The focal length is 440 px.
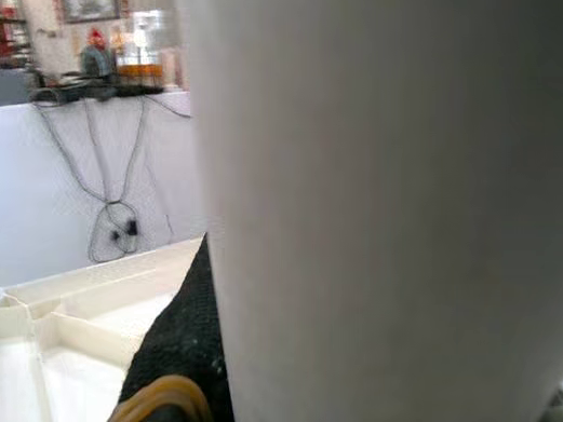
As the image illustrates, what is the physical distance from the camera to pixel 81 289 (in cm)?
44.6

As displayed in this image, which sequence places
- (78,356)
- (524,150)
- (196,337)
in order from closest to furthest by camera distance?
(524,150) < (196,337) < (78,356)

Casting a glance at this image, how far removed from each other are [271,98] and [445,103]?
16mm

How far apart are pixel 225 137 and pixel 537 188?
32 mm

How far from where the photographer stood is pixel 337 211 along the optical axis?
0.045 meters

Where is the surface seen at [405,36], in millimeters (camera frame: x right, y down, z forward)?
(11, -15, 36)

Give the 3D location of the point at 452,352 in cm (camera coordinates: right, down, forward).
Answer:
(2.0, 1.6, 5.0)

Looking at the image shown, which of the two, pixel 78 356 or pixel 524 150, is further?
pixel 78 356

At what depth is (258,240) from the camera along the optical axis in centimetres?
5.1

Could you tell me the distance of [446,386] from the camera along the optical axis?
0.174 feet

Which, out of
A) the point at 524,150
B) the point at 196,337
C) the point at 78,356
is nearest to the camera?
the point at 524,150

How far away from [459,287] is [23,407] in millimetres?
346

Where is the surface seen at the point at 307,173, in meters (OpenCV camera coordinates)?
(0.003, -0.004, 0.044)

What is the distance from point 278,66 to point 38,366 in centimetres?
37.9

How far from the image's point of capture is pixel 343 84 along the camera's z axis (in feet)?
0.130

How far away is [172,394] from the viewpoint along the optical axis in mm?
65

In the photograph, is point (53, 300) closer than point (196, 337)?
No

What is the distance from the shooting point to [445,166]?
1.57 inches

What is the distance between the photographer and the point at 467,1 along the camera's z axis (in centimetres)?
3.5

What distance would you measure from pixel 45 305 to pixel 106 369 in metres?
0.118

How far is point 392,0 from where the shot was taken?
0.036 meters

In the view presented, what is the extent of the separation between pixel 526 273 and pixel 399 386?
0.80 inches

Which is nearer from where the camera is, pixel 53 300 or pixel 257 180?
pixel 257 180
